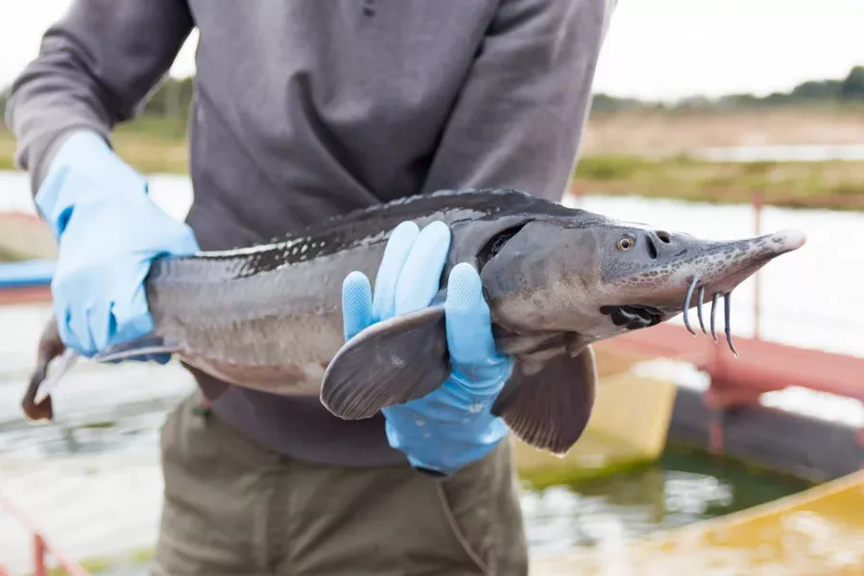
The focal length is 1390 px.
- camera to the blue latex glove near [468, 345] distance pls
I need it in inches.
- 38.3 in.
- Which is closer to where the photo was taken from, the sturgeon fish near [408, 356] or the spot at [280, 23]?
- The sturgeon fish near [408, 356].
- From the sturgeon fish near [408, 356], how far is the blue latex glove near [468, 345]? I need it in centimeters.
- 4.4 cm.
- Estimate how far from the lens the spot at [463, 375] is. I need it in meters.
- 1.015 m.
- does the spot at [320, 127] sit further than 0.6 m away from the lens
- Yep.
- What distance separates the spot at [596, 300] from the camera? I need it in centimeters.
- 92.8 cm.
